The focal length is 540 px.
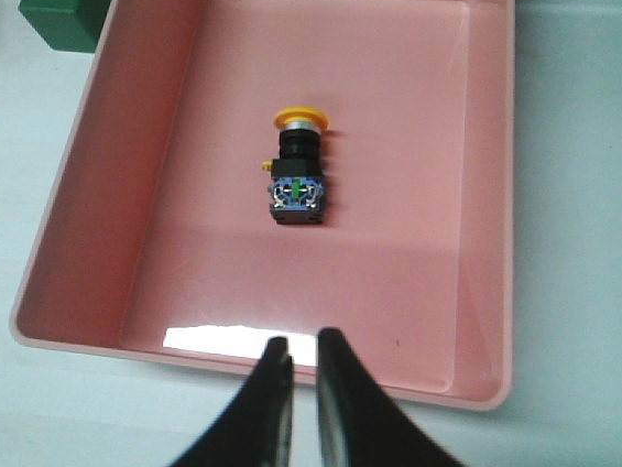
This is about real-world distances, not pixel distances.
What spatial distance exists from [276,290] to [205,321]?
0.167 feet

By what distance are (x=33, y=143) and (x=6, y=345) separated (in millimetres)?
156

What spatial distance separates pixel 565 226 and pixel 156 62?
0.300 m

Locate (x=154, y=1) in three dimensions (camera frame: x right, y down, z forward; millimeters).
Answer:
(-107, -158, 369)

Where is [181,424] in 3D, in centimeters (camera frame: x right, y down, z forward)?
(-8.1, 11.9, 34.1)

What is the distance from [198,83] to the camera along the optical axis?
42.2cm

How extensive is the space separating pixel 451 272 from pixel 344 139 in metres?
0.123

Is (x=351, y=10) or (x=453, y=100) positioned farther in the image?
(x=351, y=10)

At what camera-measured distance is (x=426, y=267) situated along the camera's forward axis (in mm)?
356

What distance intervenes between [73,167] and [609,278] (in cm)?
33.2

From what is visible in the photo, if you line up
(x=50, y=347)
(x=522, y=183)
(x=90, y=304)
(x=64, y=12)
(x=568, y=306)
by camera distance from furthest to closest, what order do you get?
(x=64, y=12)
(x=522, y=183)
(x=568, y=306)
(x=90, y=304)
(x=50, y=347)

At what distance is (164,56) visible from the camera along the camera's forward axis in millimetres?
389

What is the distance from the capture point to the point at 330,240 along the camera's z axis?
368 mm

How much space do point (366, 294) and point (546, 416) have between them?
0.412 feet

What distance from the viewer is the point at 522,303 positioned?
1.146 feet

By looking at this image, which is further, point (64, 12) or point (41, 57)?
point (41, 57)

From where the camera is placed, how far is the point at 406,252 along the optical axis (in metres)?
0.360

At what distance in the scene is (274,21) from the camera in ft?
1.435

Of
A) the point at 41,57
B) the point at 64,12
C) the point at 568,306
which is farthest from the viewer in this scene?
the point at 41,57

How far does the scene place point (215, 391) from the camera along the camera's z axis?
0.345 metres

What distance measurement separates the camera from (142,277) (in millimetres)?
369

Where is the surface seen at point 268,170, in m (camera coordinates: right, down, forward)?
(-0.031, -0.046, 0.390)

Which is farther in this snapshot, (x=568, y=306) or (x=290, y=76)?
(x=290, y=76)
